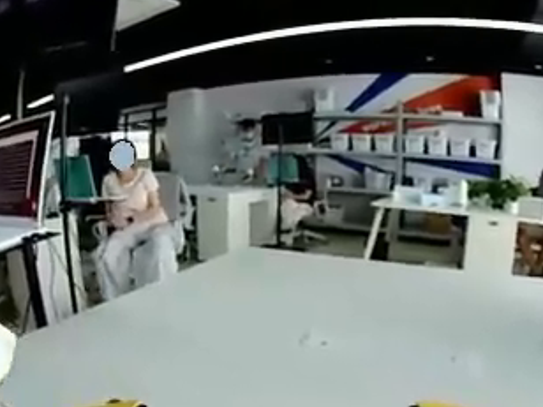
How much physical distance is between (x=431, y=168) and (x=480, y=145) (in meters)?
0.950

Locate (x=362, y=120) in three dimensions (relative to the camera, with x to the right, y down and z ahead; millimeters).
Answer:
(1514, -1413, 6080)

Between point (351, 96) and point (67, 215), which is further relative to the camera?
point (351, 96)

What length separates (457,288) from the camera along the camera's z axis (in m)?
0.880

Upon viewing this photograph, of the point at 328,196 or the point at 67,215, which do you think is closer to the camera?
the point at 67,215

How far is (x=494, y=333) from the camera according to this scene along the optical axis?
0.597 metres

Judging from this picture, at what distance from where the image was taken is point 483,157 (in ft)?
17.631

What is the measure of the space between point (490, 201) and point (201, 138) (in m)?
4.776

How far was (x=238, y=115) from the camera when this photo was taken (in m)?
6.515

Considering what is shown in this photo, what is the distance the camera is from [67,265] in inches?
77.01

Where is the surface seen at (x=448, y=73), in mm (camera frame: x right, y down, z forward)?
(2909, -2240, 5480)

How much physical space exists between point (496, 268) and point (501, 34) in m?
3.605

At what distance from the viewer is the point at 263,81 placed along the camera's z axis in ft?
21.037

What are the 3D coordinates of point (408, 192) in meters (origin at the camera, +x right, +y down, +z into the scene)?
(1.432, -0.135, 3.766)

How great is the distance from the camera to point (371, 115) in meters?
5.998

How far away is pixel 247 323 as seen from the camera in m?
0.677

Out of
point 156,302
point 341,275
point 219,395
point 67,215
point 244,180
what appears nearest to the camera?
point 219,395

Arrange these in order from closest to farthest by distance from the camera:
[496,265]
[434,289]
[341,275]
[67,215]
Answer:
[434,289] < [341,275] < [67,215] < [496,265]

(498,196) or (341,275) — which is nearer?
(341,275)

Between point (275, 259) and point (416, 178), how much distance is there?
521.8cm

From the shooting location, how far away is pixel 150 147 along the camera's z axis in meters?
6.516

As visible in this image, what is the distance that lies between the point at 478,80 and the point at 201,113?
15.803 feet

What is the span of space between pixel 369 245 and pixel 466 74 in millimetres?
3697
